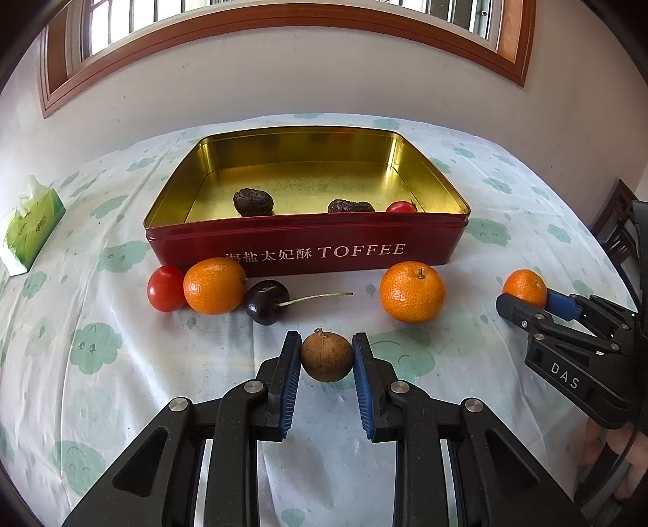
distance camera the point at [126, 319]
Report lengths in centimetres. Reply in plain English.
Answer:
About 14 centimetres from the camera.
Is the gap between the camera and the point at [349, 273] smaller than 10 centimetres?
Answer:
No
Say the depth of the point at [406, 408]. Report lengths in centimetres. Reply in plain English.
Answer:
7 centimetres.
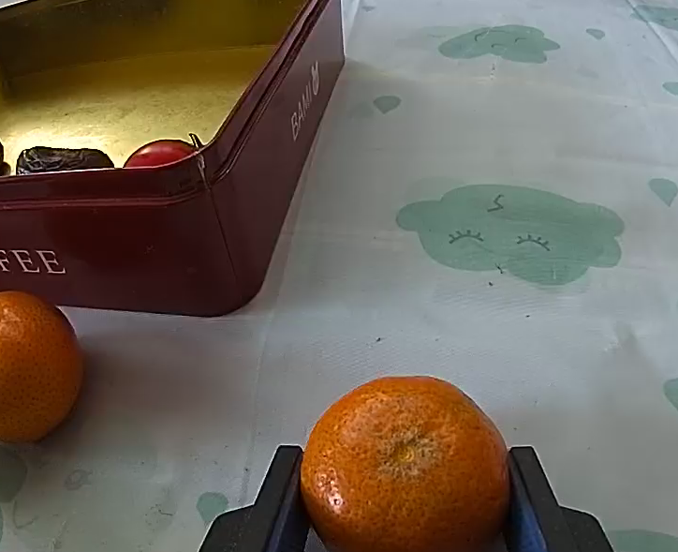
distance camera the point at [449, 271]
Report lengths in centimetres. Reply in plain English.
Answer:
About 17 centimetres from the camera.
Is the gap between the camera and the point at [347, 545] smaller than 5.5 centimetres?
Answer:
No
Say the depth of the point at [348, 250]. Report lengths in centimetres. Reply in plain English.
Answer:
18 centimetres.
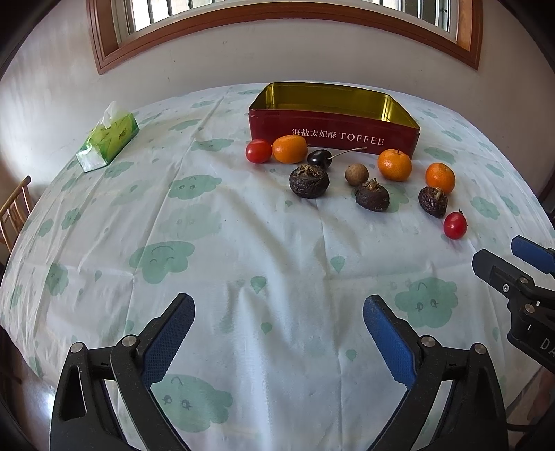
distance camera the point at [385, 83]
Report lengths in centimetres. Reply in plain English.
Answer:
About 55 centimetres from the camera.
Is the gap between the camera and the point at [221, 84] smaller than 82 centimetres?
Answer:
Yes
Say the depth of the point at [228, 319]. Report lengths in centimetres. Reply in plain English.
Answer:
14 centimetres.
